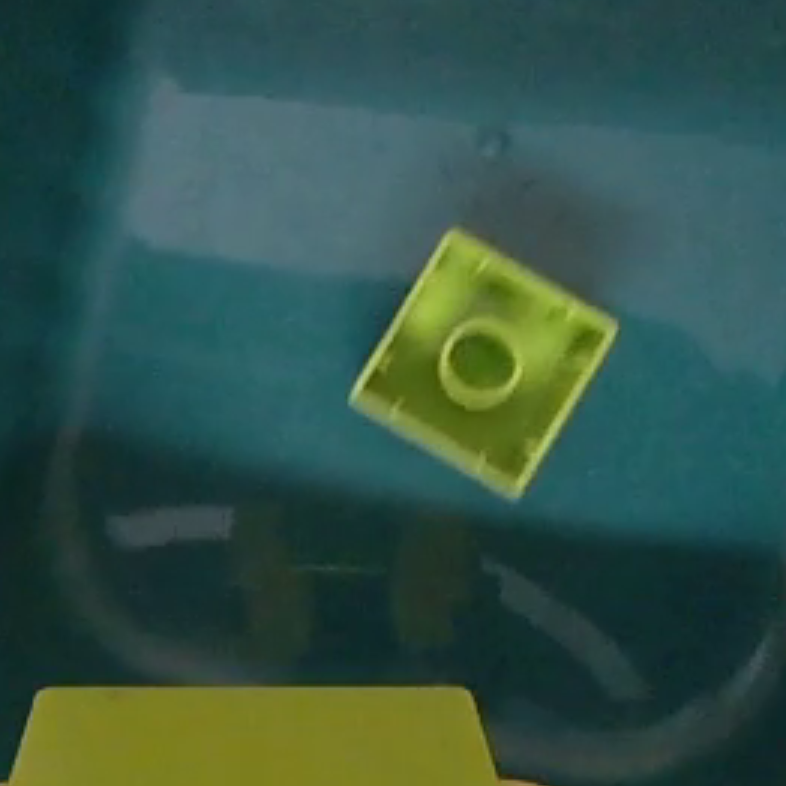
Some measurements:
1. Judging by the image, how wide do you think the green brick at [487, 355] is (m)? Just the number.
0.031
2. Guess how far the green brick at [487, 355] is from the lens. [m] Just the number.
0.191
